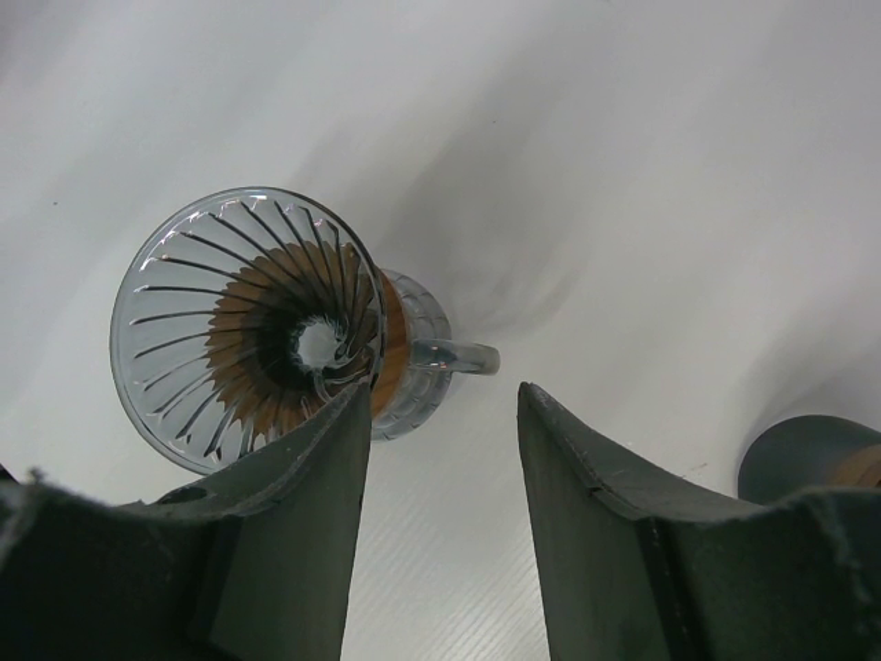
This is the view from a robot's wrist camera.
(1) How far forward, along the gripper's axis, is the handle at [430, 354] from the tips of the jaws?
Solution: 7.6 centimetres
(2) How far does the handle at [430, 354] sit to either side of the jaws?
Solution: left 0.7 centimetres
